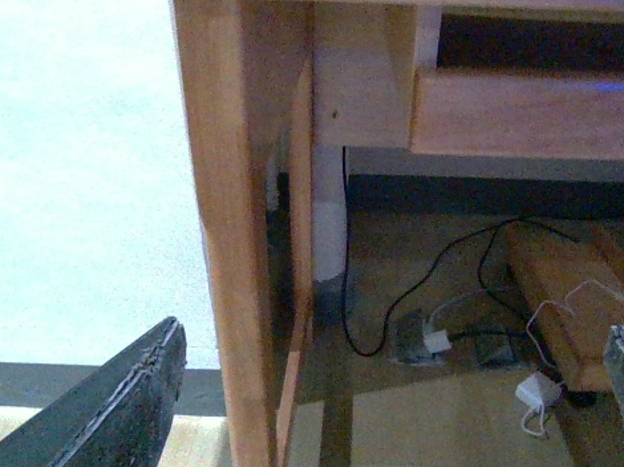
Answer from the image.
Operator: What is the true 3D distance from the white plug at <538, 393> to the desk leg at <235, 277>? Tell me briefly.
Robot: 770mm or so.
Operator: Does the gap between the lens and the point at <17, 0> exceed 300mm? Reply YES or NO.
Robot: YES
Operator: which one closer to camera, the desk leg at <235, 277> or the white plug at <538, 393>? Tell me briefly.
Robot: The desk leg is closer to the camera.
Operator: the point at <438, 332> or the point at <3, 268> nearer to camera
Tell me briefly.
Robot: The point at <3, 268>, I think.
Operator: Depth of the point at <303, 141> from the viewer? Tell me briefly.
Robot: About 772mm.
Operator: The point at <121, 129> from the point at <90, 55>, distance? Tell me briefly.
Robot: About 89mm, straight-line.
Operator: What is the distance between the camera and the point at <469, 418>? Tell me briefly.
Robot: I'd estimate 932mm.
